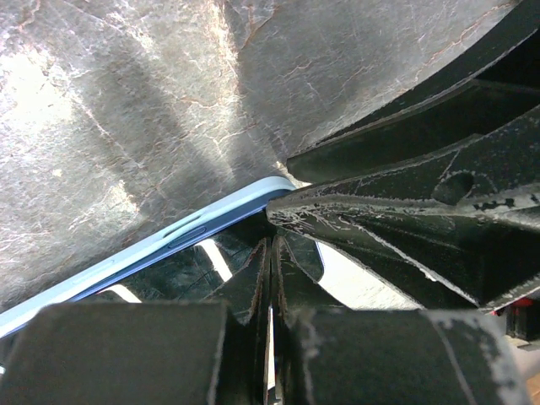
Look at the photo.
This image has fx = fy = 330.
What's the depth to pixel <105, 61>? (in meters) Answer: 0.107m
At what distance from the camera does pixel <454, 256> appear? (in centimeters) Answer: 10.0cm
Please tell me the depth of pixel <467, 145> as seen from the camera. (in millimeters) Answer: 74mm
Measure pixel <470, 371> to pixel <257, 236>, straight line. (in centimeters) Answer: 12.2cm
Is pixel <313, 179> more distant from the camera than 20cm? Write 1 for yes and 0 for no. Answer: 0
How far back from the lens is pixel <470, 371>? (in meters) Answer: 0.030m
